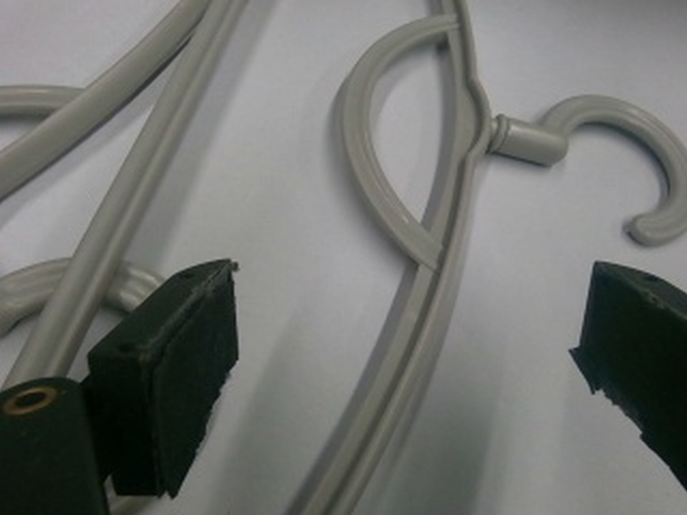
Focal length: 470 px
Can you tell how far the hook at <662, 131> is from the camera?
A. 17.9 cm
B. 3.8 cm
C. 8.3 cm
A

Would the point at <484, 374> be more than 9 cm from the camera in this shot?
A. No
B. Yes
B

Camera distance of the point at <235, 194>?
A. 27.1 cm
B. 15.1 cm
B

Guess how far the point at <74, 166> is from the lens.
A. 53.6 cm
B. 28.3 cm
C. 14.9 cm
C

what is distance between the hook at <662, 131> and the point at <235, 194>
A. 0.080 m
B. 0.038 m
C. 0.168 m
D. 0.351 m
C

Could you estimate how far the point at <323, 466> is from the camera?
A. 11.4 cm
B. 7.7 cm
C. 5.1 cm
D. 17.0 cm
A

